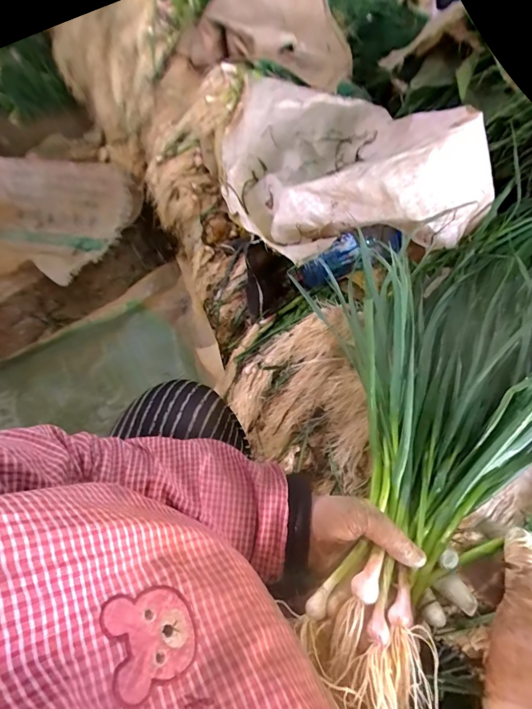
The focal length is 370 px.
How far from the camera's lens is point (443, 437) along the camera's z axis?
0.38 metres

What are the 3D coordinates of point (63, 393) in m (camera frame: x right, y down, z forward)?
(-0.537, 0.104, 0.968)

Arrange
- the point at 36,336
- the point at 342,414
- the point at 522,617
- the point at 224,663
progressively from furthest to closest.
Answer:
the point at 36,336, the point at 342,414, the point at 522,617, the point at 224,663

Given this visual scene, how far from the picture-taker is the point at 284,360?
64.2 centimetres

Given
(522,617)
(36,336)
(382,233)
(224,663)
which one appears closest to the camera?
(224,663)

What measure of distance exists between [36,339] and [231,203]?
72.8cm

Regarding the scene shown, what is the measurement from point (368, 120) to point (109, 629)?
0.97 metres

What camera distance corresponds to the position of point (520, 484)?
0.40 m

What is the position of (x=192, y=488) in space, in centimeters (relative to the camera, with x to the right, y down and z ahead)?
(-6.8, 12.5, 33.9)

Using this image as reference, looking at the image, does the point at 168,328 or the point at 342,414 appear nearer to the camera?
the point at 342,414

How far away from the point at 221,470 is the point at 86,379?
0.80 metres

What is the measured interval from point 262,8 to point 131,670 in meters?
1.11

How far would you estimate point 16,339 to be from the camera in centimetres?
105.3

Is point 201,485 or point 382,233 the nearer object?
point 201,485

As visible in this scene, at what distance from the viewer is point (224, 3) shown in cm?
73.2

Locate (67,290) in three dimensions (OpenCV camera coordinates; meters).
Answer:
(-0.660, -0.213, 1.214)

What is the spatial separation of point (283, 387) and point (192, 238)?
24.65 inches

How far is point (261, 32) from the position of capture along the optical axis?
2.583ft

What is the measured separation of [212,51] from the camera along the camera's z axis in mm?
889

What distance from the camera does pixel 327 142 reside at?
0.79m

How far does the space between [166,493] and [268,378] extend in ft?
1.21

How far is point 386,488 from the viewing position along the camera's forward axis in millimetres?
340

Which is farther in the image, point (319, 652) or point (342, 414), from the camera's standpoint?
point (342, 414)
